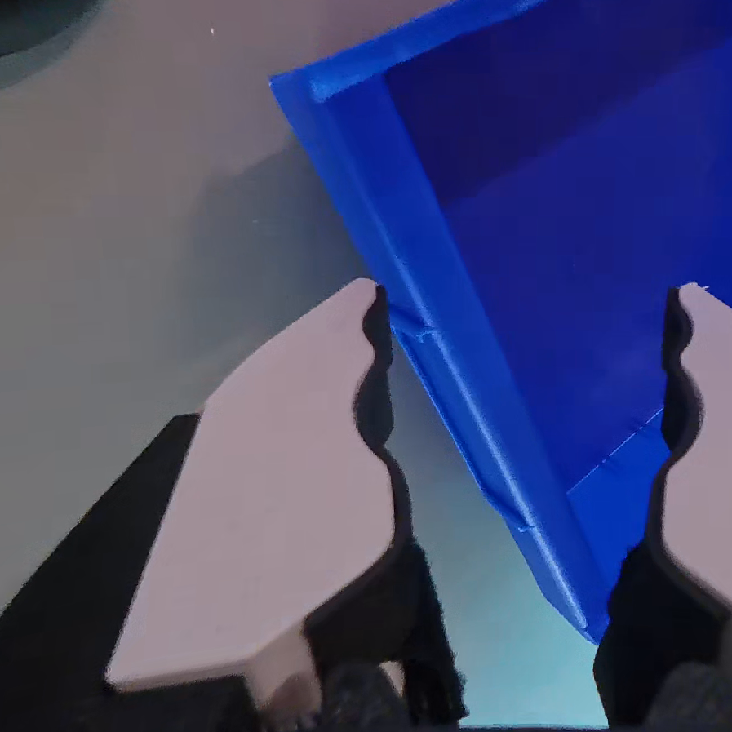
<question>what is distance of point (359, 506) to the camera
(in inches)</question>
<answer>3.2in</answer>
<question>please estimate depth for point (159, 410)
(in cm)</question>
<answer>19.4cm</answer>
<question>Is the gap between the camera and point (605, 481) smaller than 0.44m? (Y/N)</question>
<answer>Y</answer>
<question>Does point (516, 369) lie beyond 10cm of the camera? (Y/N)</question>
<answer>Y</answer>
